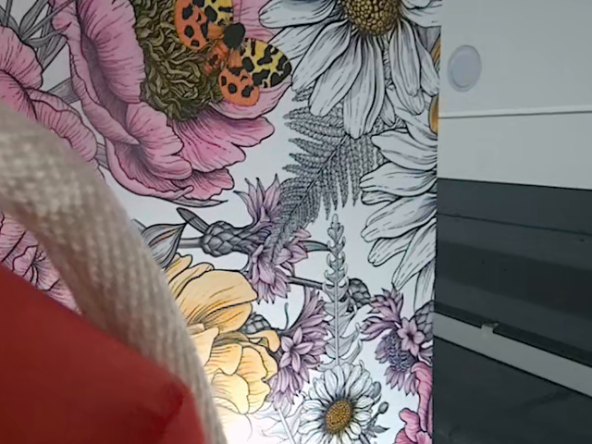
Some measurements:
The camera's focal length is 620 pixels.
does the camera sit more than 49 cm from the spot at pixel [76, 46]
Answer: Yep
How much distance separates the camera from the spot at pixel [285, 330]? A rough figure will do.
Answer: 82 cm
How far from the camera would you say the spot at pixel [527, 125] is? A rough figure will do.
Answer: 229 cm
